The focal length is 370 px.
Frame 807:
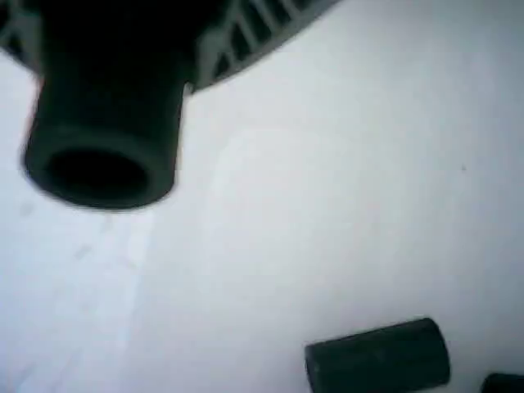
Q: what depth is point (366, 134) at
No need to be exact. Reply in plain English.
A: Around 0.24 meters.
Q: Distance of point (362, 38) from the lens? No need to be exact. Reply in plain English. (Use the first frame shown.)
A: I'd estimate 0.23 meters.
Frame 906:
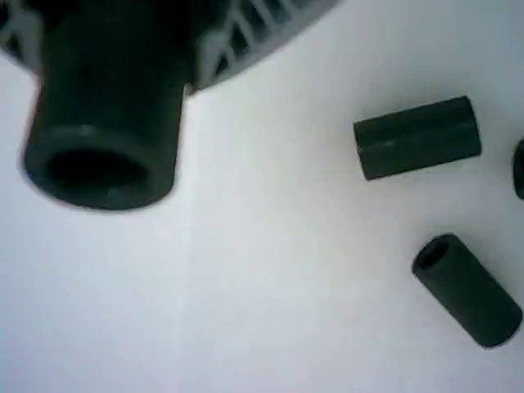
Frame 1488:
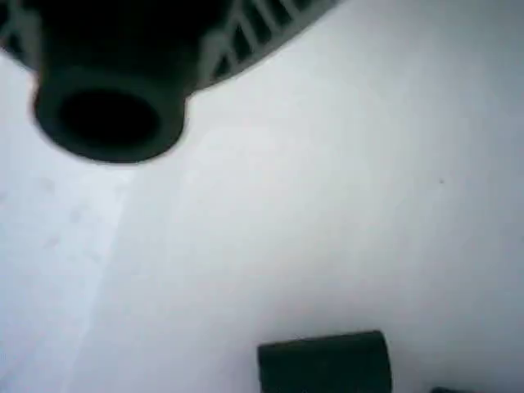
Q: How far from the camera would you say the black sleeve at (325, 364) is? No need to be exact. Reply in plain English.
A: Close to 0.25 meters.
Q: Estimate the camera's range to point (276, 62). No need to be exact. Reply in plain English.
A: It's roughly 0.25 meters from the lens.
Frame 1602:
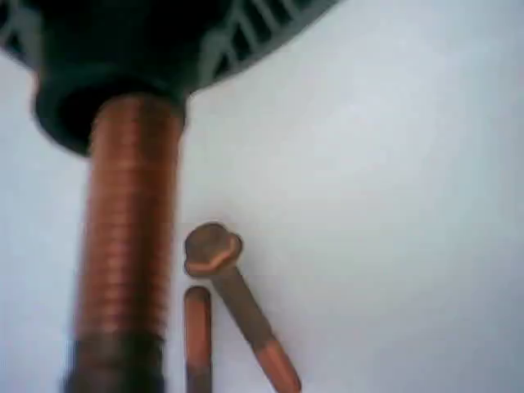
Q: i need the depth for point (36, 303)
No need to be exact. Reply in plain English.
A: It's 0.21 meters away.
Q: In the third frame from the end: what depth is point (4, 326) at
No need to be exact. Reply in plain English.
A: Roughly 0.22 meters.
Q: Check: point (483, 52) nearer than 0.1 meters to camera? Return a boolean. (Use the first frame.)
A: False
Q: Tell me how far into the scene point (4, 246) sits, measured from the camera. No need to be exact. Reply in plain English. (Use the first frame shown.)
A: The camera is 0.25 meters from point (4, 246).
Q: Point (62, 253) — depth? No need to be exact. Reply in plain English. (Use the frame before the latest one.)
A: It's 0.24 meters away.
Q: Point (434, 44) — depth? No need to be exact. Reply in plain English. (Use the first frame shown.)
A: About 0.24 meters from the camera.
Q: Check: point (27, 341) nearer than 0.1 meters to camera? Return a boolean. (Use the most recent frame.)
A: False
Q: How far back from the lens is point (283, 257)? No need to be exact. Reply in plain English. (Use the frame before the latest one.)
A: 0.25 meters.
